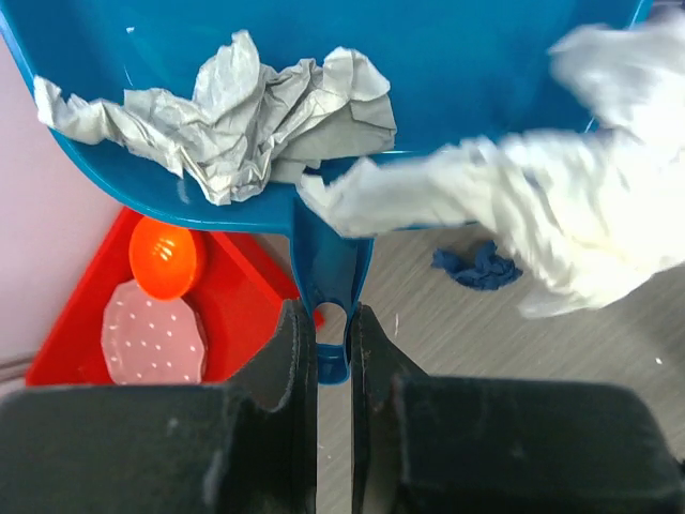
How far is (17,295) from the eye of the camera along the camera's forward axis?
0.56m

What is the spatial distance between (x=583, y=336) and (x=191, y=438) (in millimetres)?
433

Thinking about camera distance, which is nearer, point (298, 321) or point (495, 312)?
point (298, 321)

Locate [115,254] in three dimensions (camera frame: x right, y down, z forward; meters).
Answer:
(-0.316, -0.007, 0.577)

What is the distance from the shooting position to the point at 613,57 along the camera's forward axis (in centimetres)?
8.2

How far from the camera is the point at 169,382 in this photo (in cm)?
59.3

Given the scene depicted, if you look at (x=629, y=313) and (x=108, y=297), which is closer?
(x=629, y=313)

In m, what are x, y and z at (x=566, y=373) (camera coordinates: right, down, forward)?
(0.213, 0.109, 0.398)

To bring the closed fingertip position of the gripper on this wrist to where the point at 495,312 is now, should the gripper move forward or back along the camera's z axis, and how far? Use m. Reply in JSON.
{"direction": "forward", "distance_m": 0.272}

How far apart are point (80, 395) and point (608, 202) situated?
0.10 m

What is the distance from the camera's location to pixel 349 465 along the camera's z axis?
501 mm

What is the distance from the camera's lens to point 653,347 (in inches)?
14.48

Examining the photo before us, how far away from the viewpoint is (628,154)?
0.08m

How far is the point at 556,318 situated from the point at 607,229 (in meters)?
0.35

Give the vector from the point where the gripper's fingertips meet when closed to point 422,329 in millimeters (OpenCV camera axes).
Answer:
(88, 57, 304)

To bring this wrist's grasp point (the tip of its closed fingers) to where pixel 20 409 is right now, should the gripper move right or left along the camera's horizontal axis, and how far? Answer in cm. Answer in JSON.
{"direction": "left", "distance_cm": 2.2}

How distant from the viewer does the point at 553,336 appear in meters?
0.40

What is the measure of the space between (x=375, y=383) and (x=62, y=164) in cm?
51.4

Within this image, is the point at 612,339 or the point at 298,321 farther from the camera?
the point at 612,339

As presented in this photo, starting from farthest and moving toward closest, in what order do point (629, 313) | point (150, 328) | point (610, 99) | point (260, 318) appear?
point (150, 328), point (260, 318), point (629, 313), point (610, 99)

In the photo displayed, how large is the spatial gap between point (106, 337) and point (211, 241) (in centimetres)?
24.0

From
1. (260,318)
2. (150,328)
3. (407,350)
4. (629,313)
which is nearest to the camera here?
(629,313)

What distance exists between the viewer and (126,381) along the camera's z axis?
618 millimetres

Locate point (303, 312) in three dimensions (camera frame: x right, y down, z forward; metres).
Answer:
(-0.012, 0.016, 0.125)

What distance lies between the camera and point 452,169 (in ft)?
0.27

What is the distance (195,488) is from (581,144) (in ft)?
0.29

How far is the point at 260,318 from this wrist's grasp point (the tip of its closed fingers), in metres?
0.40
